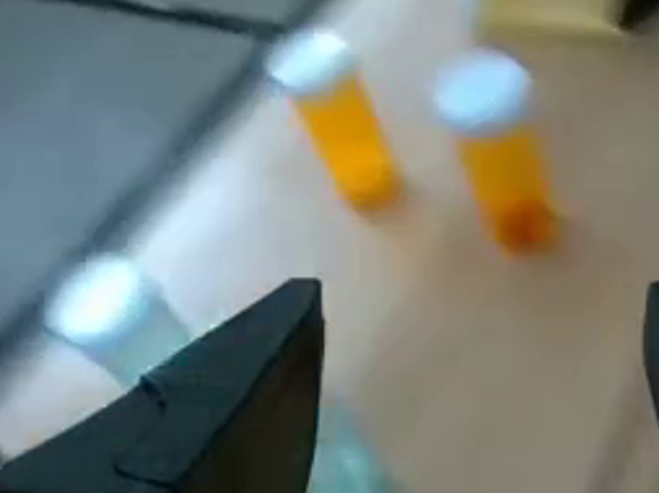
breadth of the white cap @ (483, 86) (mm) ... 27
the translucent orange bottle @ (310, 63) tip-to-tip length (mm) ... 64
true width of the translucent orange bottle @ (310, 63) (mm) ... 22
